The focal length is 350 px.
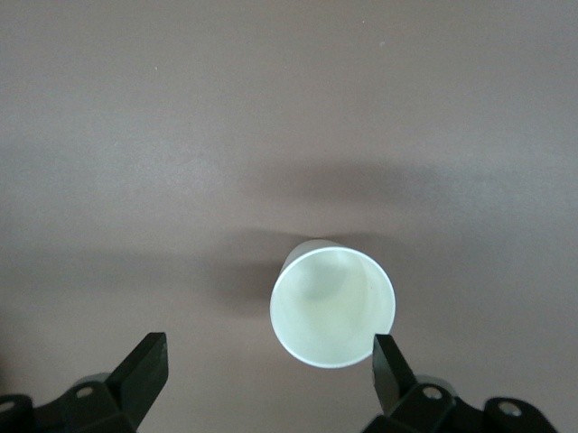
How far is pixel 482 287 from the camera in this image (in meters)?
0.307

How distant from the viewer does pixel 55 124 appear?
27.0 centimetres

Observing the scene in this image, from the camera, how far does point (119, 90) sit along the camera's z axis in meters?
0.269

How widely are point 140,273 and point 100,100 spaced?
0.461 ft

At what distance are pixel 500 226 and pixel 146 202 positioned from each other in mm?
299

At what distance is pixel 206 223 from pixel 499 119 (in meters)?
0.258

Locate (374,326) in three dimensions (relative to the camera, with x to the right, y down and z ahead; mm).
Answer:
(56, 72, 237)

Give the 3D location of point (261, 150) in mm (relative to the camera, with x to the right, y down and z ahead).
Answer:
(-24, -56, 281)

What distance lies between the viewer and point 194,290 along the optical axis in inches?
11.54

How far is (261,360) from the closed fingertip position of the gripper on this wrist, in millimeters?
153

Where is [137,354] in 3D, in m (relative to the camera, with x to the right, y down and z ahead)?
(-0.058, 0.051, 0.131)

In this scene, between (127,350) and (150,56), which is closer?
(150,56)

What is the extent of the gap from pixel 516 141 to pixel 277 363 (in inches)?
10.95

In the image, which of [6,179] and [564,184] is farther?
[564,184]

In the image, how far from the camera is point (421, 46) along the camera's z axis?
27.7 cm

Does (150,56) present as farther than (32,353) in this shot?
No

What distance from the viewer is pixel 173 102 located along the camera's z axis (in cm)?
27.2

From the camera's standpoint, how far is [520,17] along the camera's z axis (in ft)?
0.914

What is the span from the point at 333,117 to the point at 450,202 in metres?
0.122

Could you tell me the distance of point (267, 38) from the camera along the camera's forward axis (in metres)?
0.270

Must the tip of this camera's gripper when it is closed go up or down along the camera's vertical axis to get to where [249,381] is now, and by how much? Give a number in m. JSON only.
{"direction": "down", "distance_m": 0.079}

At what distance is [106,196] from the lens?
279 mm

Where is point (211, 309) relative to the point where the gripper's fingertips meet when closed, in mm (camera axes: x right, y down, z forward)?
(-58, 14, 132)

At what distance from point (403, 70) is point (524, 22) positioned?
0.105 m

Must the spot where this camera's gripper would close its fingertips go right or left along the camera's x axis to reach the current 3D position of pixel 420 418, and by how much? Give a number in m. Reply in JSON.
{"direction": "right", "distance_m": 0.046}
